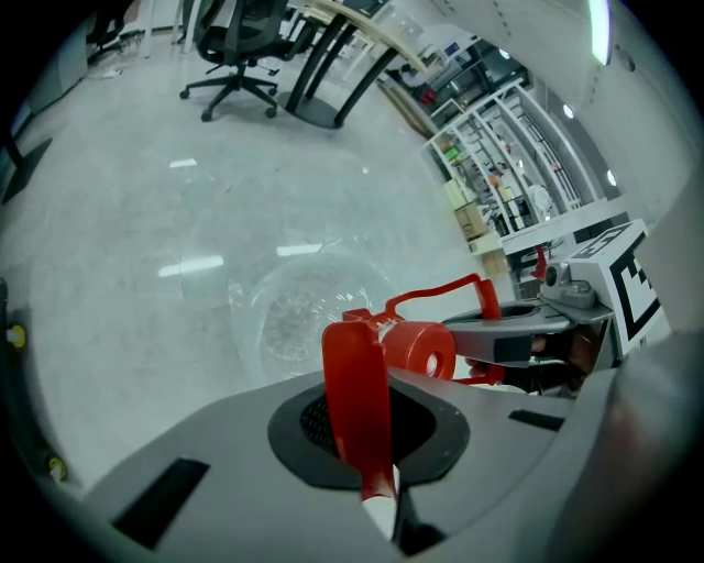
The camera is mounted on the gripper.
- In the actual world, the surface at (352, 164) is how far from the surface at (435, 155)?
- 2252 mm
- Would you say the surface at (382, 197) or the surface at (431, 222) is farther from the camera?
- the surface at (431, 222)
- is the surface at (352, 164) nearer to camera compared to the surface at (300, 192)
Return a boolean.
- false
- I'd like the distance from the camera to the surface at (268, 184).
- 628 mm
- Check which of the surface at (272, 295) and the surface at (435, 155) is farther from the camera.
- the surface at (435, 155)
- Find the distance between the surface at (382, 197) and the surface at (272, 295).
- 933 mm
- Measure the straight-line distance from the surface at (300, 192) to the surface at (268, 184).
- 152 mm
